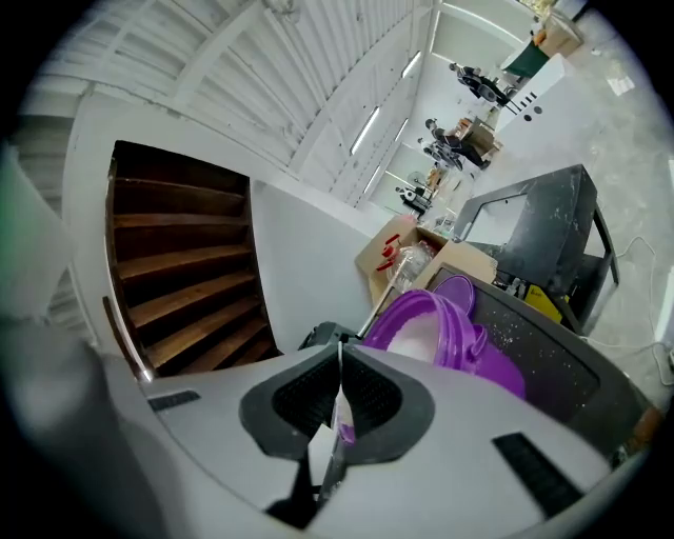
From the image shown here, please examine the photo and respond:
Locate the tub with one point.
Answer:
[442,327]

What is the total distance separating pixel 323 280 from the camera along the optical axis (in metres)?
1.568

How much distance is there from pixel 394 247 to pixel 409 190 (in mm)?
6161

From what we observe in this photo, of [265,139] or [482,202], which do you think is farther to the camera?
[265,139]

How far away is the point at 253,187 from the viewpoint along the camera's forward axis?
149.3cm

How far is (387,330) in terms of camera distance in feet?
0.676

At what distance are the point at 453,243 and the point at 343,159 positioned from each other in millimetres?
3680

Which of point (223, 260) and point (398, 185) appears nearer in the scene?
point (223, 260)

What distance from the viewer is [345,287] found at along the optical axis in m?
1.551

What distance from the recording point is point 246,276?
4.928 feet

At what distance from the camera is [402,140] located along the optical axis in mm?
4381

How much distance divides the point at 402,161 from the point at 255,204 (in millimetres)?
5874

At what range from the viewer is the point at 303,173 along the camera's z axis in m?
2.208

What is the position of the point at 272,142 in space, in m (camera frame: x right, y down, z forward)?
(-0.799, -1.458, 1.493)

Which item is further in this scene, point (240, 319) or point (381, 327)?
point (240, 319)

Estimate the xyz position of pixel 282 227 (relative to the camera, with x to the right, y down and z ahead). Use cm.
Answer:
(-58.6, -40.4, 153.1)

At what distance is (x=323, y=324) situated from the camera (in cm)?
132.3

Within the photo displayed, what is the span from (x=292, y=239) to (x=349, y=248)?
0.573 meters
